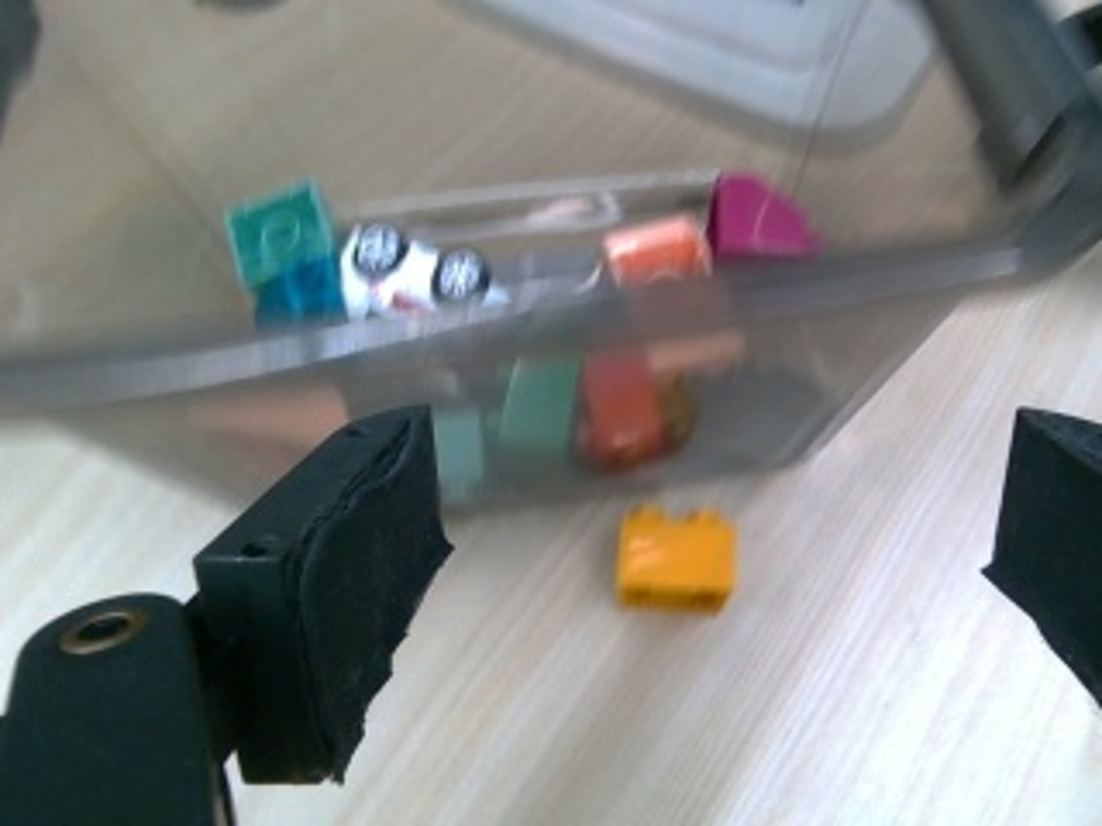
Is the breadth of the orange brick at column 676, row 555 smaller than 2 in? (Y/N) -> Y.
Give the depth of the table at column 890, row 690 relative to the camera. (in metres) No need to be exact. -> 0.22 m.
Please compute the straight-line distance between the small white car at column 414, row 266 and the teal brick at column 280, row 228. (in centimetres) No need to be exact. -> They're about 7 cm apart.
